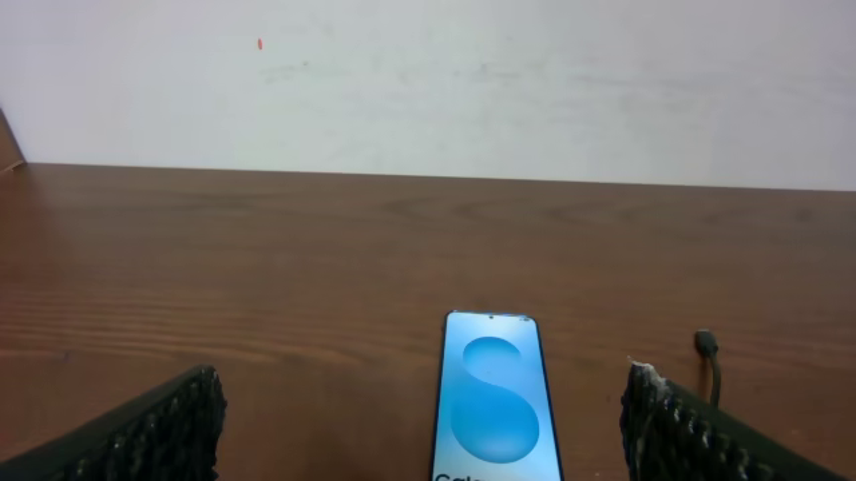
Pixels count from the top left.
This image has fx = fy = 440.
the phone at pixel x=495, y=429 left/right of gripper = Right.
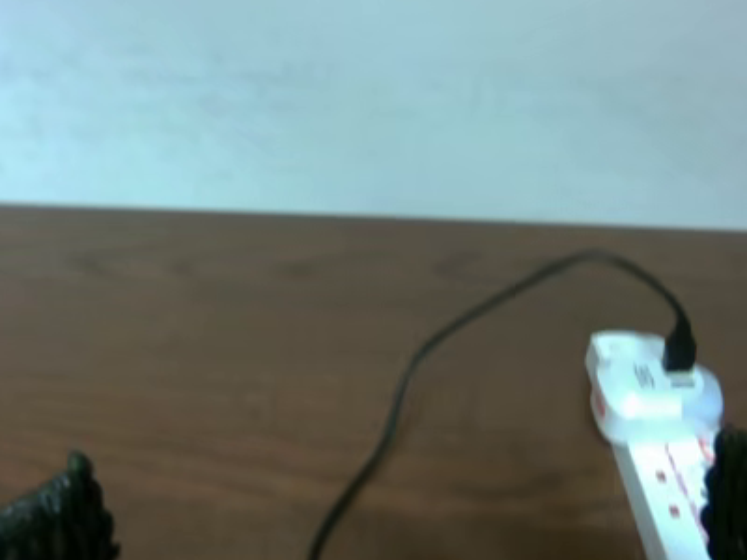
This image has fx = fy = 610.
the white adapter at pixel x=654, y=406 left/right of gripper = Right.
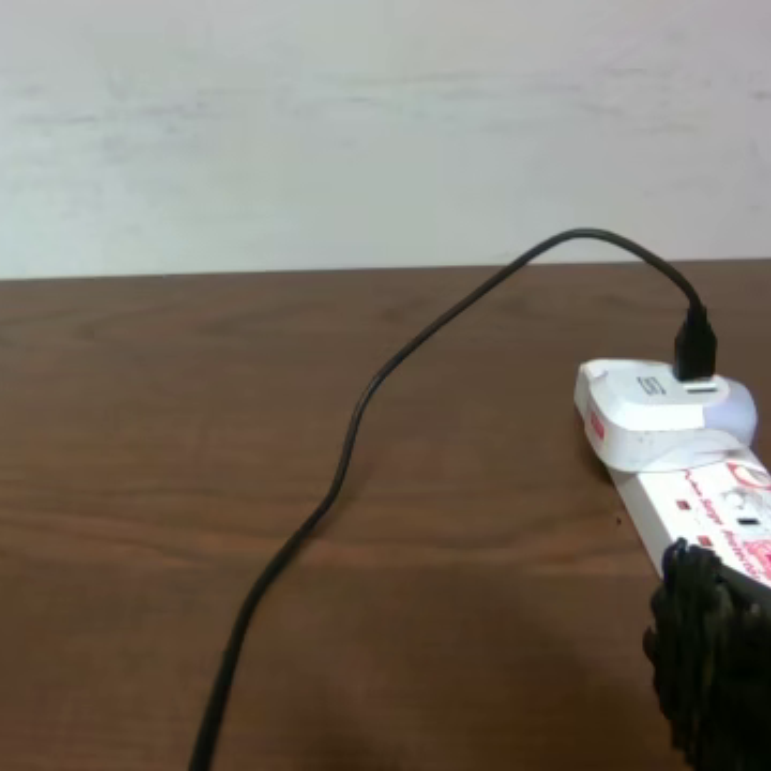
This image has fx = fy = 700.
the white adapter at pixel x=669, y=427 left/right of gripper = Right.
